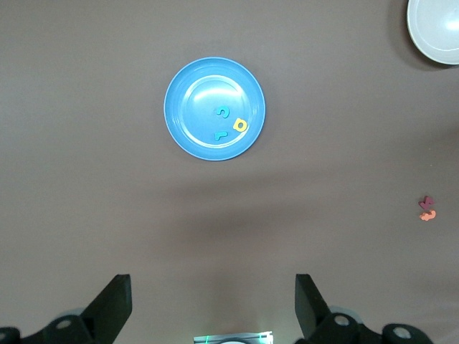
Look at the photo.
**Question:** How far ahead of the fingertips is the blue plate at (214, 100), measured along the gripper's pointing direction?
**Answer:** Approx. 407 mm

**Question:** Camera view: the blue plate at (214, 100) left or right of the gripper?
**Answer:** Left

